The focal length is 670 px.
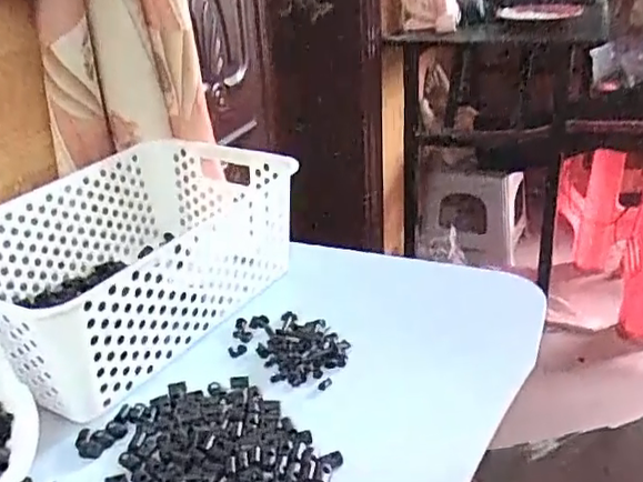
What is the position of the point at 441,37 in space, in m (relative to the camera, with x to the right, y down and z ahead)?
(0.263, -0.449, 1.495)

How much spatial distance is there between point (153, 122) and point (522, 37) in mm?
1008

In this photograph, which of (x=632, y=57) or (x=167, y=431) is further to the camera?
(x=632, y=57)

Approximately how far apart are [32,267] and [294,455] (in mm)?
325

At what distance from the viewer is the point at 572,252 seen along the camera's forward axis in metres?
1.80

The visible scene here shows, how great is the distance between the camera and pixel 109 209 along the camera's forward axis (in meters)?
0.68

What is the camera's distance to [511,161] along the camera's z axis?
1814 millimetres

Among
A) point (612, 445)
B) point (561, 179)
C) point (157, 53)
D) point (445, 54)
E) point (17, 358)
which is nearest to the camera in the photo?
point (17, 358)

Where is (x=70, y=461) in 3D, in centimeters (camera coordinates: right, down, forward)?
(-17.6, 15.4, 46.0)

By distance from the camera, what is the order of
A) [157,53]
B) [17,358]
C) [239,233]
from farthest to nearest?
[157,53] > [239,233] > [17,358]

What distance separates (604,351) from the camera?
1.53m

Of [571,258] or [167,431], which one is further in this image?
[571,258]

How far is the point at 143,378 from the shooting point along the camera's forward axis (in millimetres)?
520

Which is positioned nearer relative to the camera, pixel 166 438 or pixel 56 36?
pixel 166 438

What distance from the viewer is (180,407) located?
49.7 centimetres

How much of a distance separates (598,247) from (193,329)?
59.35 inches

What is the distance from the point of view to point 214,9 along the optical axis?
121.3 centimetres

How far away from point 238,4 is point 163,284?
3.595 ft

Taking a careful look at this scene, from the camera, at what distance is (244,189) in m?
0.67

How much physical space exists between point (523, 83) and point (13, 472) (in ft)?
4.84

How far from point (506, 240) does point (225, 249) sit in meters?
1.50

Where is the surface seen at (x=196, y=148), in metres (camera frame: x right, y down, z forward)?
(-0.131, -0.097, 0.692)

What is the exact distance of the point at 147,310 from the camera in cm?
50.3
